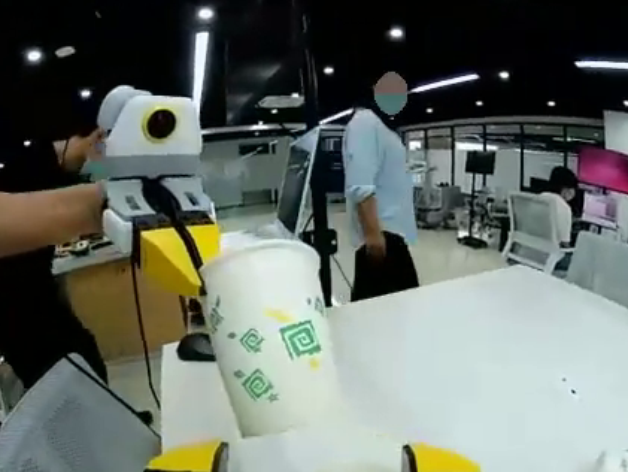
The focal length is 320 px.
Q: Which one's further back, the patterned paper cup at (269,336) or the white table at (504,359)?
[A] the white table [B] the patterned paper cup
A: [A] the white table
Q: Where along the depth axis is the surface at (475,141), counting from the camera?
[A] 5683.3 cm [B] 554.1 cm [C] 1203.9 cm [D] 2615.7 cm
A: [B] 554.1 cm
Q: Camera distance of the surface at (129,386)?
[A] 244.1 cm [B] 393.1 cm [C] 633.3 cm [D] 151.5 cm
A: [D] 151.5 cm
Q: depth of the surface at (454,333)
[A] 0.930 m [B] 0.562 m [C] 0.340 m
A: [B] 0.562 m
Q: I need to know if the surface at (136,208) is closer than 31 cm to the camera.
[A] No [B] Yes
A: [B] Yes
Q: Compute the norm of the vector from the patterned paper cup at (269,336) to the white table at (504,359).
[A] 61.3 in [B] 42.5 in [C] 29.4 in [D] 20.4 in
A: [D] 20.4 in
